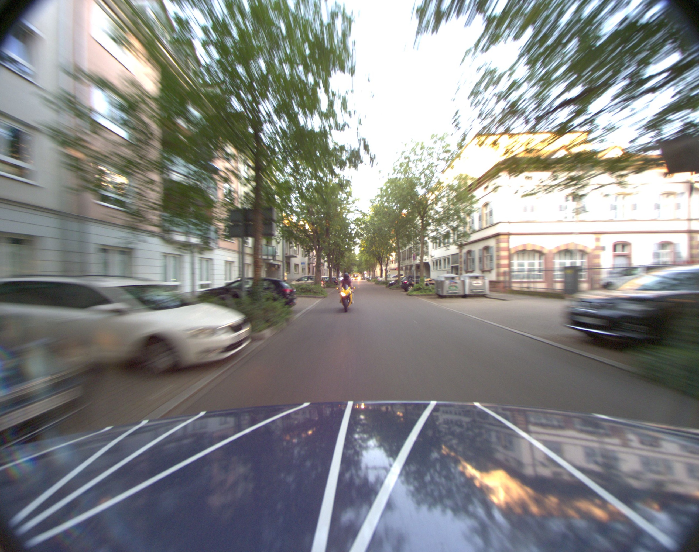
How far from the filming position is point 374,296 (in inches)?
738

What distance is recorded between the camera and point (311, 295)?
17.8 metres

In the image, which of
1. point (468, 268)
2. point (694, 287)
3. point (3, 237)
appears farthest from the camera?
point (468, 268)

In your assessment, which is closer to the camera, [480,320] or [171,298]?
[171,298]

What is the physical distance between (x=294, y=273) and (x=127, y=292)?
106 feet

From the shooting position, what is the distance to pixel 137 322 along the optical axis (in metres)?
3.85

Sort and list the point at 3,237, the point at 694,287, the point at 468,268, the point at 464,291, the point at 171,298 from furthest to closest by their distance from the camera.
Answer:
1. the point at 468,268
2. the point at 464,291
3. the point at 3,237
4. the point at 171,298
5. the point at 694,287

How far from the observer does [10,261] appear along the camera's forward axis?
6541 mm

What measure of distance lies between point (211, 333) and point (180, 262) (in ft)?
35.8

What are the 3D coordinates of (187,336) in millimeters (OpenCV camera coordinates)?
(-2565, 909, 3845)

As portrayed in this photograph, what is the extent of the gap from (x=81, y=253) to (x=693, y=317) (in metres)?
14.5

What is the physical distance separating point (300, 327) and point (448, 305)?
9.08 meters

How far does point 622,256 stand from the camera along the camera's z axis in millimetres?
18334

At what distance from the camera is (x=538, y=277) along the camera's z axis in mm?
19046

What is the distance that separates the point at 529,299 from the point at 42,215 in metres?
20.8

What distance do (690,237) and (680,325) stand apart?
2406cm

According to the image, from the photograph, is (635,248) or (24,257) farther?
(635,248)

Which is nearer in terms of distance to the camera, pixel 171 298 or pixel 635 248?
pixel 171 298

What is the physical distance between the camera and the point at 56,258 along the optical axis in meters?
7.37

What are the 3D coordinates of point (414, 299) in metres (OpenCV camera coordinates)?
(4.56, 1.44, 17.48)

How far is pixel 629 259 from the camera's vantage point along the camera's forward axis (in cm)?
1826

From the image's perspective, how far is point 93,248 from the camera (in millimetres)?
8377

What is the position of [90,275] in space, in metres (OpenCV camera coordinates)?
(-8.80, -0.10, 8.29)
